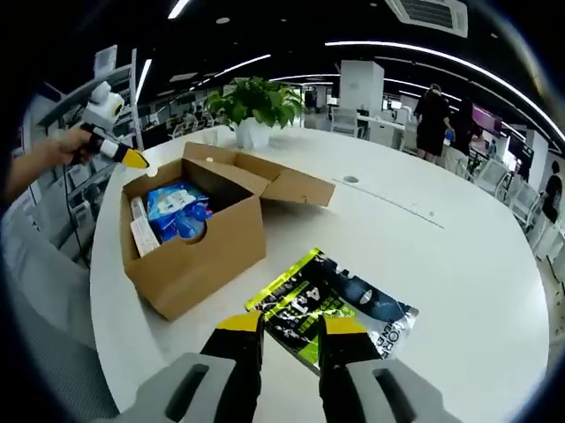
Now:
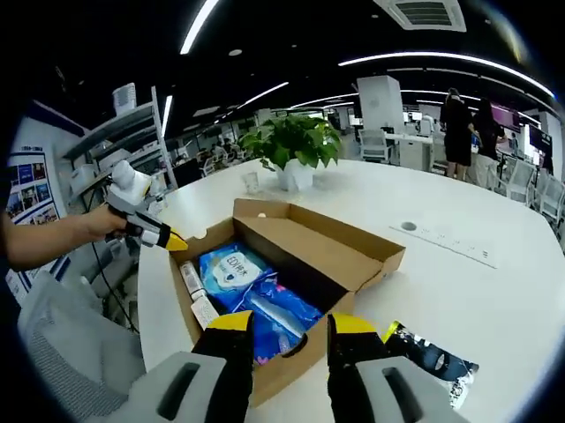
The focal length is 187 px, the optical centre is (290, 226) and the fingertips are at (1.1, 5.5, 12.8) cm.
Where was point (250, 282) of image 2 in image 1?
[185, 207]
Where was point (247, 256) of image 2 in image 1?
[189, 191]
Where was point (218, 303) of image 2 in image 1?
[155, 224]
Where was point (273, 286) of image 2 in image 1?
[202, 209]
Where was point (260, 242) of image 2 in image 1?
[202, 177]
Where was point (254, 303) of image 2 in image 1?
[183, 220]
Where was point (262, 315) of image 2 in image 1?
[185, 226]
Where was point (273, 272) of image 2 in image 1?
[205, 198]
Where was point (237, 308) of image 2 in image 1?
[168, 226]
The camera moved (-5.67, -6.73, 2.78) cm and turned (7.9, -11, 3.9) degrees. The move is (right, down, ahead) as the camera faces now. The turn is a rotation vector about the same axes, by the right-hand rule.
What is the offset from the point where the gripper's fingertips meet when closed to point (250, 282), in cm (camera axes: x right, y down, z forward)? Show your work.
Same point in image 1: (185, 207)
Lens distortion: too large to triangulate
Estimated depth: about 26.9 cm
Right of the camera: about -5.9 cm
Down from the camera: about 8.5 cm
From the fingertips = (right, down, depth) - fingertips = (-5.9, 8.5, 26.9) - (1.1, 5.5, 12.8) = (-7.0, 3.0, 14.1) cm
Would the fingertips close on that exact spot? no
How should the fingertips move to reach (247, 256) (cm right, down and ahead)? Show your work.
Same point in image 1: (189, 191)
Lens distortion: too large to triangulate
Estimated depth: about 33.9 cm
Right of the camera: about -8.0 cm
Down from the camera: about 5.4 cm
From the fingertips = (right, down, depth) - fingertips = (-8.0, 5.4, 33.9) - (1.1, 5.5, 12.8) = (-9.1, -0.1, 21.1) cm
Would the fingertips close on that exact spot? no
